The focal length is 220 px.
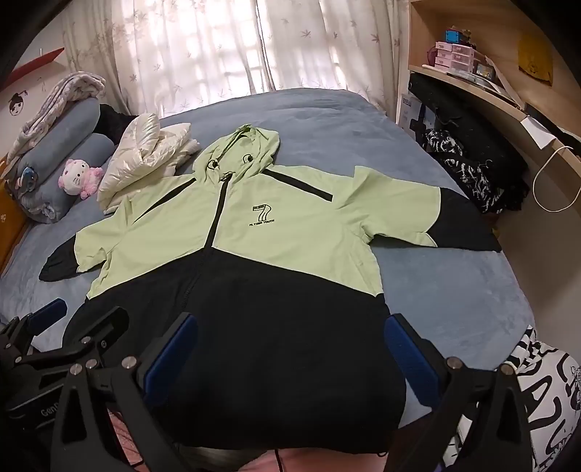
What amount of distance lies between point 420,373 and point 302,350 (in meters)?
0.19

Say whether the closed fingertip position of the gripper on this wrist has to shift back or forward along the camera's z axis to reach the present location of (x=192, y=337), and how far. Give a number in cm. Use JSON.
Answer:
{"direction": "back", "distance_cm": 3.0}

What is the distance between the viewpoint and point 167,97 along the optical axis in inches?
42.47

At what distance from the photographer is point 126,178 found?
0.46 m

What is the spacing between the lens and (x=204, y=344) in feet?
0.82

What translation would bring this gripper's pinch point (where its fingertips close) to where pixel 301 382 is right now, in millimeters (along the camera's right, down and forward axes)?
(10, 107, 82)

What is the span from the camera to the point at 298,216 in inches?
16.69

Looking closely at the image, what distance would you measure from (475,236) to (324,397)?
1.352 ft

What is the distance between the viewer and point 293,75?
1.07 meters

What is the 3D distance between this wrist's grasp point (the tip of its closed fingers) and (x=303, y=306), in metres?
0.16

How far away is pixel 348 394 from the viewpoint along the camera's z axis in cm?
19.4

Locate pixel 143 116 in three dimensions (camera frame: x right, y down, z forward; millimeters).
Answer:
(-469, -422, 494)

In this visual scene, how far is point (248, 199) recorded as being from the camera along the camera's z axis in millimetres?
473

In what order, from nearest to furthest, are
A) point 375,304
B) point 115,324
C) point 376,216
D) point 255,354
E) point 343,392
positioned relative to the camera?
point 115,324, point 343,392, point 255,354, point 375,304, point 376,216

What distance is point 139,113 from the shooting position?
3.598 feet

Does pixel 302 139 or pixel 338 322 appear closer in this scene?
pixel 338 322

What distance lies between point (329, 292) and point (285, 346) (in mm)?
93

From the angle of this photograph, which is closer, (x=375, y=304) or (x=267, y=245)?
(x=375, y=304)

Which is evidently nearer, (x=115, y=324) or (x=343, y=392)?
(x=115, y=324)

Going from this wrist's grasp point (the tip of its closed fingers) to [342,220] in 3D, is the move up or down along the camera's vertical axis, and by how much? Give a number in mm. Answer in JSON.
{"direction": "up", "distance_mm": 89}

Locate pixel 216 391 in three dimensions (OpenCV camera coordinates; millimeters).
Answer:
(-86, 163, 208)

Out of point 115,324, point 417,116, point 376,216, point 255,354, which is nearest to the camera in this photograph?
point 115,324

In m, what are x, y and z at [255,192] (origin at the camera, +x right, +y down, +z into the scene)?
(-0.083, -0.128, 0.488)

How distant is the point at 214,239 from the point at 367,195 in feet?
1.05

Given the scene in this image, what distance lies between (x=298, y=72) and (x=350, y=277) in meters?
1.36

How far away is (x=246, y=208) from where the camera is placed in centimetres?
45.7

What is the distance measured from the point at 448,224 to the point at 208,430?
0.52 metres
